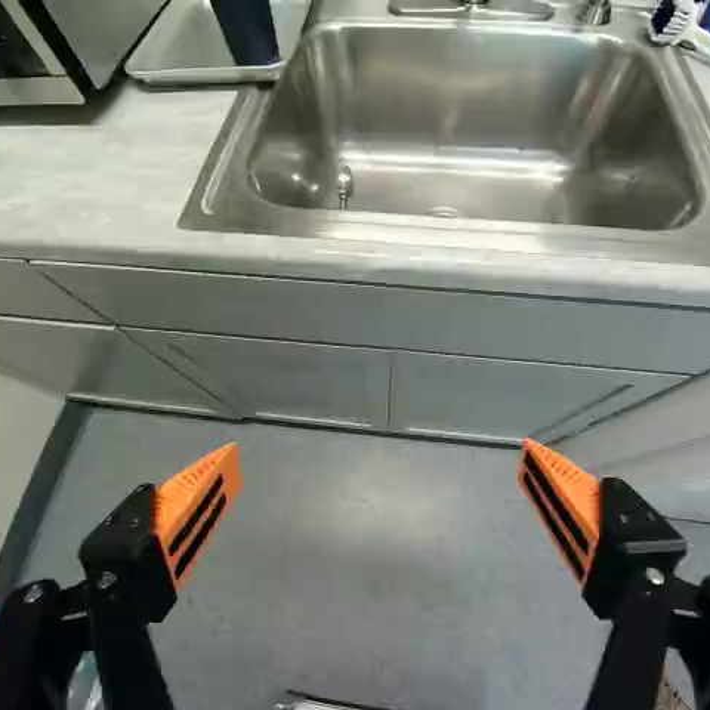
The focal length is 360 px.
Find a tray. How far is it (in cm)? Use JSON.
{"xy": [184, 45], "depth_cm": 50.5}
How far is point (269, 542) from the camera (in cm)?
101.7
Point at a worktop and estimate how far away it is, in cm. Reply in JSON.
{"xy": [58, 163], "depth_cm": 43.9}
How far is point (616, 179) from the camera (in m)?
0.562
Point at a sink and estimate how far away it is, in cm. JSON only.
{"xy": [481, 117], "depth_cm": 64.5}
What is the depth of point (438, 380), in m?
0.654
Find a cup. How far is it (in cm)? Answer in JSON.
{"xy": [246, 28], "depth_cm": 46.0}
